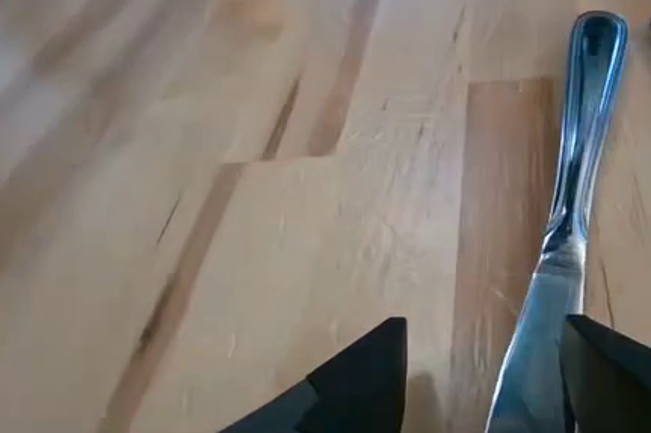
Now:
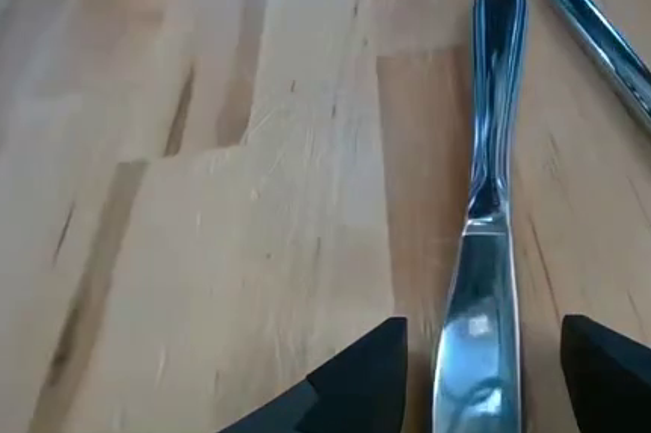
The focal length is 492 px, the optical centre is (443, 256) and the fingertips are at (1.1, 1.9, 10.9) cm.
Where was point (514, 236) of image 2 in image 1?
[586, 279]
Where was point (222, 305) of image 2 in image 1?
[292, 302]
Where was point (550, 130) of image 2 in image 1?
[635, 171]
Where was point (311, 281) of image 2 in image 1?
[378, 290]
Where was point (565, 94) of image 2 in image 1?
out of view
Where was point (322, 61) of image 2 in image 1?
[416, 83]
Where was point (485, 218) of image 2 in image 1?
[555, 256]
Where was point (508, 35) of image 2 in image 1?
[602, 69]
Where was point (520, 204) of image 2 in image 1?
[595, 247]
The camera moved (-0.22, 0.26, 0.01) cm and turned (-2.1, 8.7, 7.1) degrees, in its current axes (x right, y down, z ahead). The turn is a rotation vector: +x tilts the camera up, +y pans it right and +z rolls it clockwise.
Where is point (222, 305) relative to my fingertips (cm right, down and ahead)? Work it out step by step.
Match in image 1: (292, 302)
Lens distortion: small
With the camera's turn undone = (292, 302) rotated by (2.1, -8.7, -7.1) degrees = (213, 310)
Parallax in x = 213 - 222 = -9 px, too small to triangulate
Estimated depth: about 12.6 cm
Right of the camera = (x - centre x) * depth / focal length = (222 - 443) * 12.6 / 492 = -5.7 cm
Down from the camera = (y - centre y) * depth / focal length = (305 - 256) * 12.6 / 492 = 1.3 cm
From the fingertips = (right, down, depth) - fingertips = (-5.7, 1.3, 12.6) - (1.1, 1.9, 10.9) = (-6.8, -0.6, 1.7) cm
If I closed now, would that point be between the fingertips? no
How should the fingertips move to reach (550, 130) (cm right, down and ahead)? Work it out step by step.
Match in image 1: (635, 171)
Lens distortion: small
With the camera's turn undone = (635, 171) rotated by (2.1, -8.7, -7.1) degrees = (542, 139)
Parallax in y = 139 - 130 = 9 px, too small to triangulate
Estimated depth: about 14.8 cm
Right of the camera = (x - centre x) * depth / focal length = (550 - 443) * 14.8 / 492 = 3.2 cm
Down from the camera = (y - centre y) * depth / focal length = (130 - 256) * 14.8 / 492 = -3.8 cm
From the fingertips = (right, down, depth) - fingertips = (3.2, -3.8, 14.8) - (1.1, 1.9, 10.9) = (2.1, -5.7, 3.9) cm
If I closed now, would that point be between the fingertips? no
